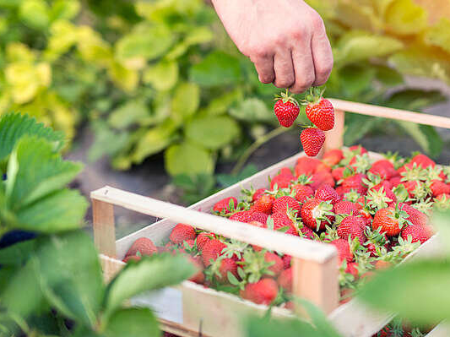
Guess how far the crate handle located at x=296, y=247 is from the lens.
86.7 cm
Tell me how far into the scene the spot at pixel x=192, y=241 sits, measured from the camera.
105.4 cm
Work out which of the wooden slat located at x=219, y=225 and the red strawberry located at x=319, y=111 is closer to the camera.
the wooden slat
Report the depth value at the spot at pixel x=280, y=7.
99.1 cm
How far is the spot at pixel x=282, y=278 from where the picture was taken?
94.3 cm
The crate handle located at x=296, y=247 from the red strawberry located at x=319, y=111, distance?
26.1 cm
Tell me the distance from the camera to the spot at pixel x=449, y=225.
74.3 cm
